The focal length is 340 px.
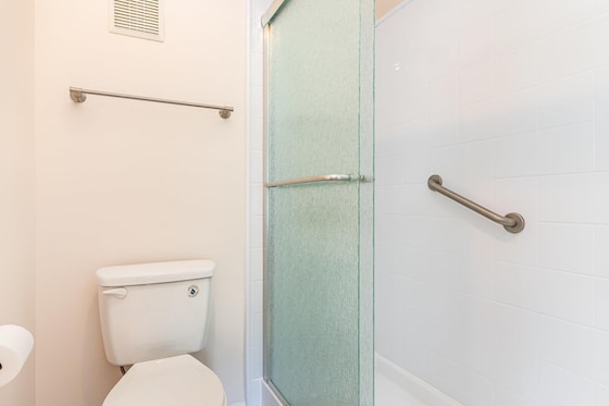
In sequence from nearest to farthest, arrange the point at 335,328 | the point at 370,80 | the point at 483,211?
the point at 370,80 → the point at 335,328 → the point at 483,211

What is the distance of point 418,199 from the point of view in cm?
158

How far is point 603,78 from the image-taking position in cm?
97

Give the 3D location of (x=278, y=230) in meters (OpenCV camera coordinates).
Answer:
(-0.11, 0.12, 1.46)

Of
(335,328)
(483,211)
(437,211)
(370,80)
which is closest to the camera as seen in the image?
(370,80)

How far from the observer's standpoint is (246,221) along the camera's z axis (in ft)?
5.09

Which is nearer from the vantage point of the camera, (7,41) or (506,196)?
(7,41)

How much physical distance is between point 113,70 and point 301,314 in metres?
1.19

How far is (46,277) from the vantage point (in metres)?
1.22

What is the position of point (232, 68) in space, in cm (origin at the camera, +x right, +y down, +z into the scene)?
(-33, -60, 153)

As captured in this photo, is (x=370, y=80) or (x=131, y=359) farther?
(x=131, y=359)

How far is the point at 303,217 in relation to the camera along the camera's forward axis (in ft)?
4.13

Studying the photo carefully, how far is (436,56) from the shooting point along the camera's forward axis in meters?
1.48

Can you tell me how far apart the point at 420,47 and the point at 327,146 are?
0.82 metres

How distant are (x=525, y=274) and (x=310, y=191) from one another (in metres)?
0.76

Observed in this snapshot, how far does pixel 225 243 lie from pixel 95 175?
58 centimetres

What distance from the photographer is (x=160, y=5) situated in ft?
4.54

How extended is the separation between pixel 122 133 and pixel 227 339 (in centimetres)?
99

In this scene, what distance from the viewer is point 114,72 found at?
1319 mm

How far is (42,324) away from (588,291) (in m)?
1.79

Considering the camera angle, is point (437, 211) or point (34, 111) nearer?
point (34, 111)

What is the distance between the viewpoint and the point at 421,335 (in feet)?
5.08

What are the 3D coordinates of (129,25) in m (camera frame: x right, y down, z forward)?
(-0.69, -0.70, 1.33)
